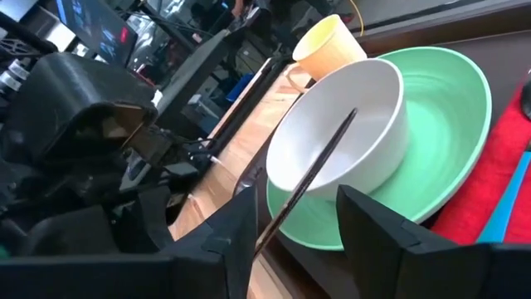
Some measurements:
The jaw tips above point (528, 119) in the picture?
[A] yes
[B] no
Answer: [B] no
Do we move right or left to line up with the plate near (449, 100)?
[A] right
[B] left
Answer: [A] right
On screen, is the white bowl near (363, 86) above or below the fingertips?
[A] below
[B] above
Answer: [B] above
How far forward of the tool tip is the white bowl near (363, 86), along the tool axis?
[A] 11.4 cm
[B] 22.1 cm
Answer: [B] 22.1 cm
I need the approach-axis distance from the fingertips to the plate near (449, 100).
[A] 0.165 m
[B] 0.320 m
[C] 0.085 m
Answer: [A] 0.165 m
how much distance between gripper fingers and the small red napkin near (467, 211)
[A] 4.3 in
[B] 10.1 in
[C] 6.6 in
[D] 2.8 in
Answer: [C] 6.6 in
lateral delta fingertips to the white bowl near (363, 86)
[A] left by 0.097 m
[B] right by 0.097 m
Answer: [B] right by 0.097 m
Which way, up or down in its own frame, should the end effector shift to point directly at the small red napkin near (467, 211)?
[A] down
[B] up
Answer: [A] down
